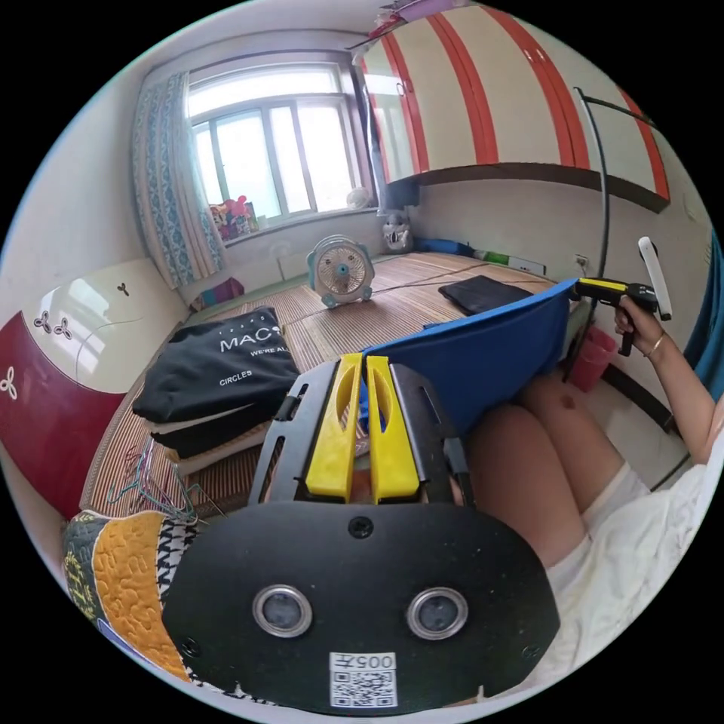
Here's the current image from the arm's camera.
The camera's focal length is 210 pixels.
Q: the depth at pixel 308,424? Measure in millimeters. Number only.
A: 80
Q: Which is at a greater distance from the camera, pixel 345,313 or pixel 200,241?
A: pixel 200,241
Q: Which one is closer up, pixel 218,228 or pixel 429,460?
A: pixel 429,460
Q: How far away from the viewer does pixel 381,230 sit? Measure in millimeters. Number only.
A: 1868
